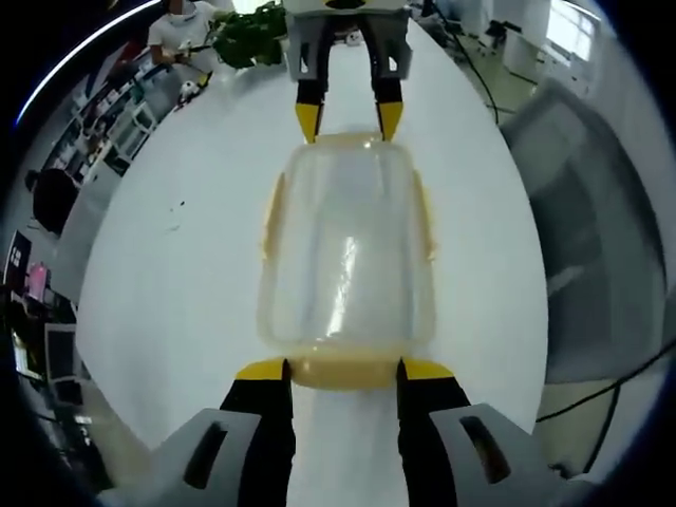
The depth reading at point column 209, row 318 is 24.6 cm.
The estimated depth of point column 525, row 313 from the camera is 19.3 cm.
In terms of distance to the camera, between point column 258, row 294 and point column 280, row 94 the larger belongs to point column 280, row 94.
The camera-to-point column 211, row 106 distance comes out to 51.4 cm.
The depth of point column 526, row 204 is 24.1 cm.
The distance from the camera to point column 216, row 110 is 48.5 cm.
